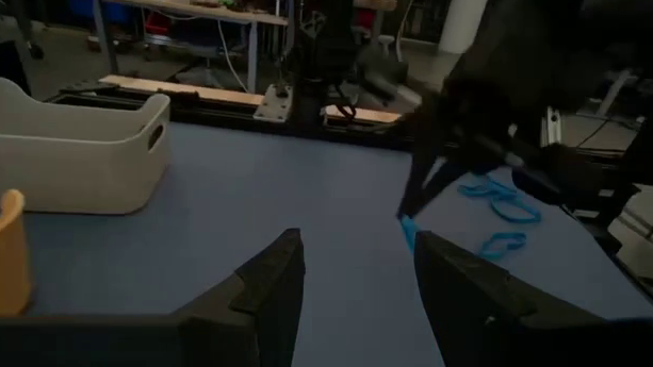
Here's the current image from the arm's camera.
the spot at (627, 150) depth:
611 millimeters
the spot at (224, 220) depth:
350 millimeters
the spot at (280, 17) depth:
2426 millimeters
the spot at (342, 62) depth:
487 millimeters
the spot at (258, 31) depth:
2643 millimeters
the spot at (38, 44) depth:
3390 millimeters
